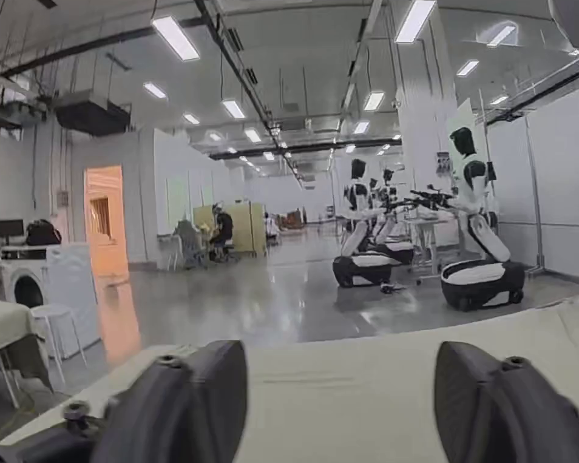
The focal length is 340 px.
What's the z-distance of pixel [113, 233] from the camera? Roughly is fine.
Roughly 7.5 m from the viewpoint.
Please report the distance between the lens and pixel [254, 239]. Roughly is fine.
Its depth is about 8.2 m.
how much behind pixel [73, 283] is pixel [454, 14]
Roughly is fine.
Around 3.7 m deeper.
How far do you reckon pixel [454, 14] is from pixel [254, 239]? Roughly is fine.
Roughly 7.1 m.
Range to pixel [290, 206]? Roughly is fine.
I'd say 8.5 m.
how far apart pixel [113, 233] and pixel [73, 283]
Roughly is fine.
5.7 m or so.
Between pixel [290, 206] and pixel [169, 158], how far is it? Roughly is fine.
Approximately 3.2 m.
